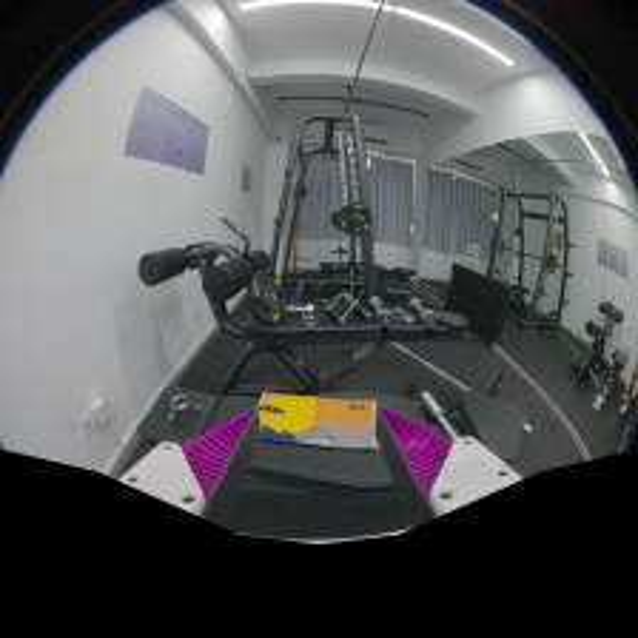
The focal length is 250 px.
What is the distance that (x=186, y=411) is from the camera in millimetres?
674

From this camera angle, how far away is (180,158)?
47.53 inches

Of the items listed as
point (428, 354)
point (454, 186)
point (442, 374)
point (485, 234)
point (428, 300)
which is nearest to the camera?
point (442, 374)

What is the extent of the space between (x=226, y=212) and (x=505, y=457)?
9.153 feet

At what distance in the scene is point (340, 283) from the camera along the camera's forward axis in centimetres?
345.6

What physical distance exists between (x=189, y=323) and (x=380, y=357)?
1600 mm

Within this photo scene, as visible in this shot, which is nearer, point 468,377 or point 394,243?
point 468,377

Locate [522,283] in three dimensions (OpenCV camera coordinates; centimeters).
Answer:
(470.3, -80.2, 425.9)

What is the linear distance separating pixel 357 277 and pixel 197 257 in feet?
6.73

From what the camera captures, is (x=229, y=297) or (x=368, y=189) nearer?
(x=229, y=297)

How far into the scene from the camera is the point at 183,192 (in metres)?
1.39

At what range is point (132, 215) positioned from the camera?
2.989 ft

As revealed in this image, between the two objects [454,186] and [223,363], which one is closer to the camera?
[223,363]

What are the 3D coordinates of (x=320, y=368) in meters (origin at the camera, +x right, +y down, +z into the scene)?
(0.008, 0.390, 1.895)

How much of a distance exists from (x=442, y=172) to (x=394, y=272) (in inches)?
130.13

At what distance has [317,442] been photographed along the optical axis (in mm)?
600

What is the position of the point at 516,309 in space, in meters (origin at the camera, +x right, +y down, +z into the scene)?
(3.970, -0.181, 3.819)

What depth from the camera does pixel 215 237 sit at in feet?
6.91

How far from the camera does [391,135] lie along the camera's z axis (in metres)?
3.64

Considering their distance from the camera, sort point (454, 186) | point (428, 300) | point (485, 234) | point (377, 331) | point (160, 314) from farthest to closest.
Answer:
point (485, 234), point (454, 186), point (428, 300), point (160, 314), point (377, 331)

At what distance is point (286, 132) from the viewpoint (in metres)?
3.36

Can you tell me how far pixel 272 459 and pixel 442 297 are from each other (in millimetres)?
4320

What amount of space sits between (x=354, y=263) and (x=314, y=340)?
1.70 meters
